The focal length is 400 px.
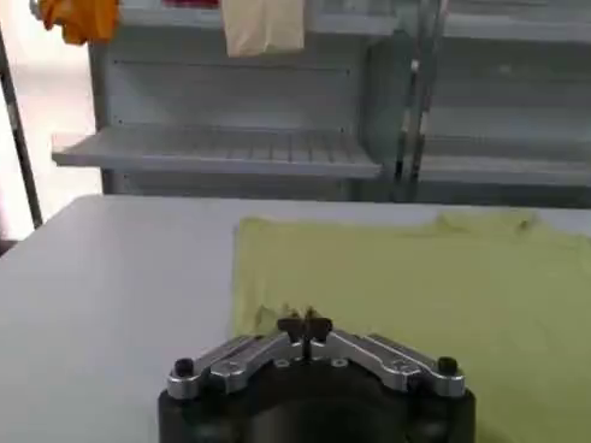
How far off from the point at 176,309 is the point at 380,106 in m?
0.930

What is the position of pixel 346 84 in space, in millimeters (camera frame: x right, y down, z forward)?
(168, -459, 1350)

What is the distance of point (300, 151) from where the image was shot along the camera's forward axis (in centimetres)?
119.1

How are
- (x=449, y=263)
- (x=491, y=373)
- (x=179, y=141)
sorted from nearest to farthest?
1. (x=491, y=373)
2. (x=449, y=263)
3. (x=179, y=141)

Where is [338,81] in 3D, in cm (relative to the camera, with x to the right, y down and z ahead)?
(14.4, -47.0, 134.3)

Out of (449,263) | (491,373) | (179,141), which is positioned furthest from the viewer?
(179,141)

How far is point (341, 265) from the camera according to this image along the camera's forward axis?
456 millimetres

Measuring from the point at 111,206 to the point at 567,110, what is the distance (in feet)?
5.037

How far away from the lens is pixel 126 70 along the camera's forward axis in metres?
1.297

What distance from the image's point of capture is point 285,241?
499 mm

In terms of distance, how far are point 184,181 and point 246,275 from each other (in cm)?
107.8

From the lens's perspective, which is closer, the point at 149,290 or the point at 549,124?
the point at 149,290

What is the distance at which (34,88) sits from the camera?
1.487 metres

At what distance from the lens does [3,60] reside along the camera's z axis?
855 mm

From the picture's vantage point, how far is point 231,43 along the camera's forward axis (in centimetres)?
94.4

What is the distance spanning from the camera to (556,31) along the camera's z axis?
3.269 ft

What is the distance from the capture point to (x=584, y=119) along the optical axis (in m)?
1.442

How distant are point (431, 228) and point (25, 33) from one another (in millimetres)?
1607

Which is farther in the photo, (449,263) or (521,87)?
(521,87)

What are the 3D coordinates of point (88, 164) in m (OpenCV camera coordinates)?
(-0.559, -0.154, 1.046)

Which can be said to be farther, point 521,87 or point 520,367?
point 521,87

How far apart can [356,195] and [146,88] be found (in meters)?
0.798

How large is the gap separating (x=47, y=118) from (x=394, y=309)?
1633 mm
